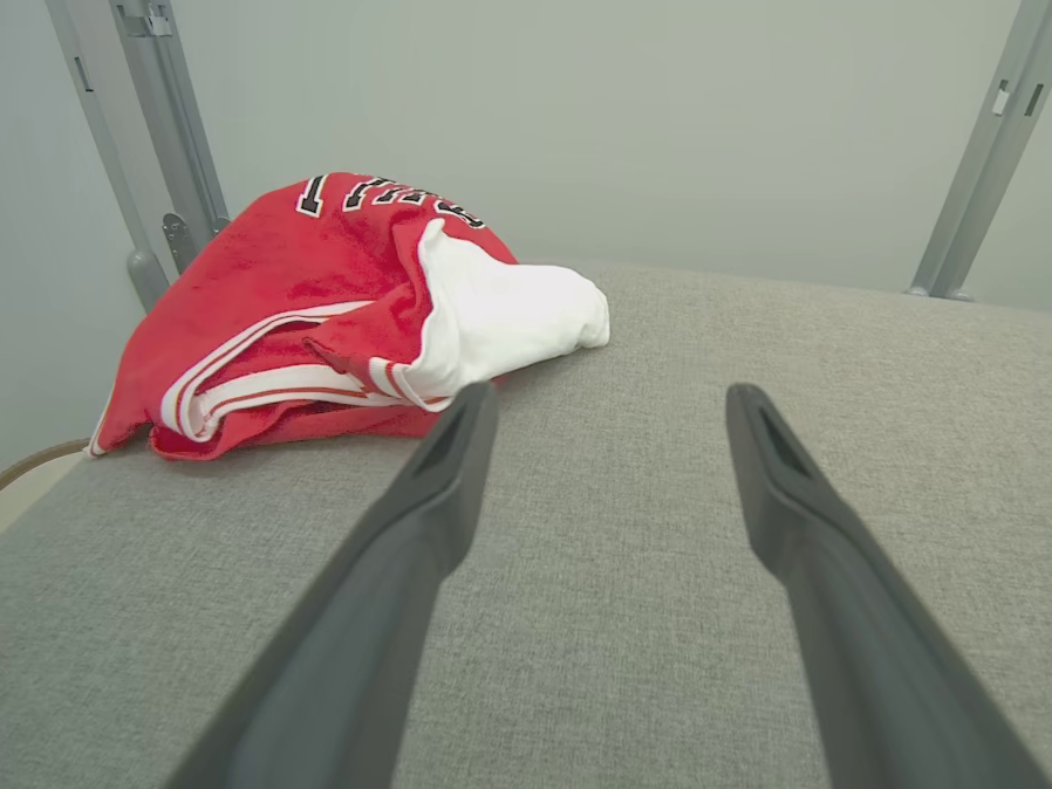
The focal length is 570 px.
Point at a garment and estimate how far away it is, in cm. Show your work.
Location: (346, 240)
Opposite edges: (135, 330), (588, 282)
Span in the image = √((588 - 135)² + (330 - 282)²) = 456 px
Actual span ≈ 24.9 cm
Distance from the camera = focal length · actual span / span in the image = 570 · 24.9 / 456 = 31.1 cm
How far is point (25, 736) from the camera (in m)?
0.173
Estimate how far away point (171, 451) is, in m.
0.263
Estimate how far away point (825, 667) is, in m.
0.067
